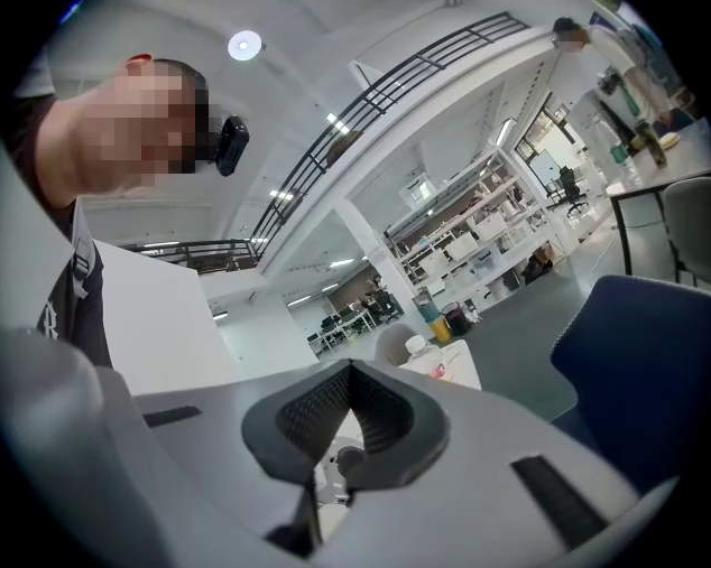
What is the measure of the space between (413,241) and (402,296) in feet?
15.532

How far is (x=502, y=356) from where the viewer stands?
956 mm

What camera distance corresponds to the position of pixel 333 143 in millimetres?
2284

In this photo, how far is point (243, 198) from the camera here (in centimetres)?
383.9

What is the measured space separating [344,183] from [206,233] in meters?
5.086

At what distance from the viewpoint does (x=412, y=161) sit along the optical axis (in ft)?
8.624

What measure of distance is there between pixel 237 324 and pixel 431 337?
13.763 ft

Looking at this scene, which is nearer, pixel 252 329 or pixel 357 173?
pixel 357 173

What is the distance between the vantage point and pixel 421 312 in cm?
189.9

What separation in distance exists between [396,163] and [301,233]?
80.26 inches

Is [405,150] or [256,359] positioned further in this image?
[256,359]

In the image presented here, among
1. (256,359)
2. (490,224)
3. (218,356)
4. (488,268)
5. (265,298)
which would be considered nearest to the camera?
(218,356)

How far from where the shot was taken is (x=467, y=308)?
2143 mm

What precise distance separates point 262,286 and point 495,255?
3.988 metres

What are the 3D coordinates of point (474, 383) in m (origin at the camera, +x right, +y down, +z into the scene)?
(0.252, 0.213, 0.286)

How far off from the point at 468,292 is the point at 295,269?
3.827 meters

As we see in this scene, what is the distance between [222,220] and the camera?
4.119 metres

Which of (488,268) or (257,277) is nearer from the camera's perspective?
(488,268)

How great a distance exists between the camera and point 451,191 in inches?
77.29

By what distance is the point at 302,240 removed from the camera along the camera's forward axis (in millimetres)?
2727

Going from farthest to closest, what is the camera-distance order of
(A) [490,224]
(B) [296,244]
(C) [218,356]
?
1. (B) [296,244]
2. (A) [490,224]
3. (C) [218,356]

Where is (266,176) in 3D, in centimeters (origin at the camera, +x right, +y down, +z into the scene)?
(-246.3, -295.8, 386.2)

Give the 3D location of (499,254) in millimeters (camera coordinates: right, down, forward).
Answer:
(1685, -332, 1609)
